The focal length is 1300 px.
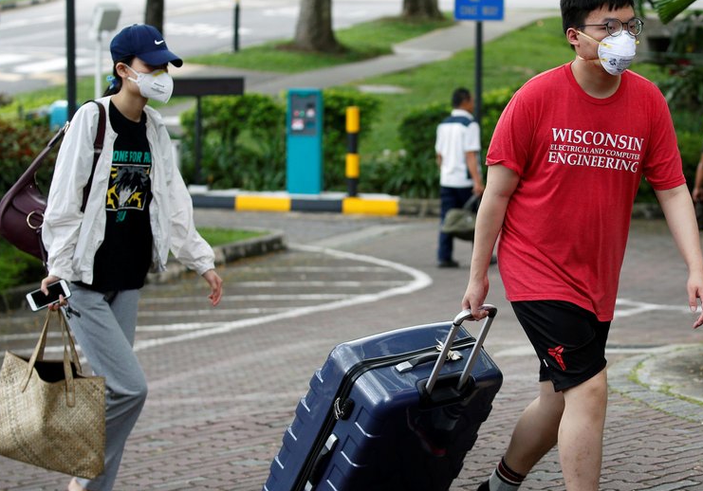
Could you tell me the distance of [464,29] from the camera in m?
37.3

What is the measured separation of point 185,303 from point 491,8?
24.9 ft

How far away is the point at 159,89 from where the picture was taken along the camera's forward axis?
531cm

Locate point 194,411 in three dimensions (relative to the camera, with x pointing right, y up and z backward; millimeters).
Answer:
(-948, -1002, -7864)

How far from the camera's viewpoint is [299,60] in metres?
32.2

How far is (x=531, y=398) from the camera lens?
7244 mm

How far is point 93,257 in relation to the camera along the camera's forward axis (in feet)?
17.2

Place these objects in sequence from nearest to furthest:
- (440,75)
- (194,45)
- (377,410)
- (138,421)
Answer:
(377,410) < (138,421) < (440,75) < (194,45)

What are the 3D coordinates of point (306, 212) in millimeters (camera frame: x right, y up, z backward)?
(-645, 473, -18929)

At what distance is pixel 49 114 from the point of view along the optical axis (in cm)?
2319

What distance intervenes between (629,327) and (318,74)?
20.8 meters

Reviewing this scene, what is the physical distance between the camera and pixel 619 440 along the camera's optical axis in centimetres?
599

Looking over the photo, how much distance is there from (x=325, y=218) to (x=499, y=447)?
1229 cm

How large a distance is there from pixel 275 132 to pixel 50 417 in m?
15.4

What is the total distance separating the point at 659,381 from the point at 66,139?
139 inches

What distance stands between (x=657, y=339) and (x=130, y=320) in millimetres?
5276

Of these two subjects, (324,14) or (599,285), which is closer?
(599,285)

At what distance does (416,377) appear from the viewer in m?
4.37

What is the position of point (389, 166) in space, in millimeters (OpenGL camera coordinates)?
(569, 1186, -19549)

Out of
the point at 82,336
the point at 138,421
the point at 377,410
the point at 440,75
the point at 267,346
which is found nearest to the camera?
the point at 377,410

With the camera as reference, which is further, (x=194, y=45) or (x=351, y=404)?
(x=194, y=45)

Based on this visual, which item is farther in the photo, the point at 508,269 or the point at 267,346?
the point at 267,346

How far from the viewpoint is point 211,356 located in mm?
9825
